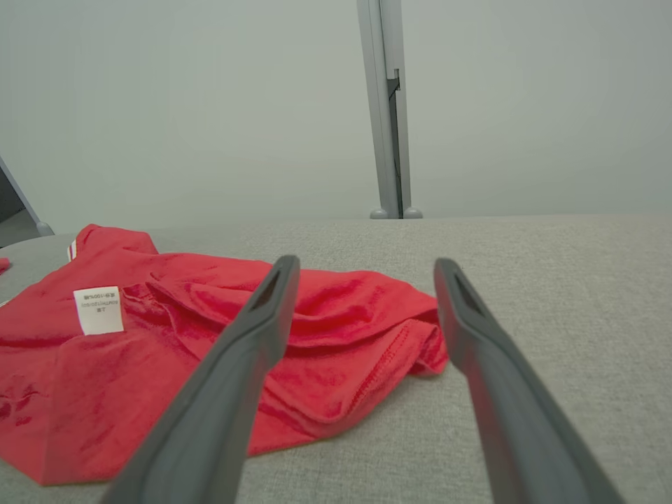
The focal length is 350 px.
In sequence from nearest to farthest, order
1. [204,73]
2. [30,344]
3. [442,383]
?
[442,383] → [30,344] → [204,73]

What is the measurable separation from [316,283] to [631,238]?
294mm

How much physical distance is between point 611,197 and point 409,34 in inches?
17.78

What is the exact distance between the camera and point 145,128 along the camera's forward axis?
75.8 cm

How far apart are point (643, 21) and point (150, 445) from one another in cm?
69.3

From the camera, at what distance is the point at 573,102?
1.651 feet

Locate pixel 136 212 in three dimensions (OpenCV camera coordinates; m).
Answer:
(-0.497, -0.100, 0.900)

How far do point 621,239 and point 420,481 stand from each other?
0.290 metres

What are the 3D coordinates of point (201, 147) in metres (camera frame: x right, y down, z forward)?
(-0.281, -0.220, 0.745)

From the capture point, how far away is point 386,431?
0.181 meters

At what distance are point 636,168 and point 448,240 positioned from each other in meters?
0.457

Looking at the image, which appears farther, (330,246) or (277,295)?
(330,246)

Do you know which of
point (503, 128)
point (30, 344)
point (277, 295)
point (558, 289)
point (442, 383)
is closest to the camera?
point (277, 295)

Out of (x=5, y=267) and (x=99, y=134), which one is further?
(x=99, y=134)

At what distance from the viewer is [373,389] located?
179mm

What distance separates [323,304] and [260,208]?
1.892ft

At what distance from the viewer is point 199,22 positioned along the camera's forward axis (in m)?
0.609

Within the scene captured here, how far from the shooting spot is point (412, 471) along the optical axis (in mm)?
163

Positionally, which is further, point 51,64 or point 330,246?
point 51,64

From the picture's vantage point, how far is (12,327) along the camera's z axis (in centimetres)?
29.0

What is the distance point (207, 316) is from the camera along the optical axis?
0.237 m

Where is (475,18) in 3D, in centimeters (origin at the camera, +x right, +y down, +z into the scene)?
(21.0, -35.3, 48.7)

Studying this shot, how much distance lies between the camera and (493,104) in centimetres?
54.0
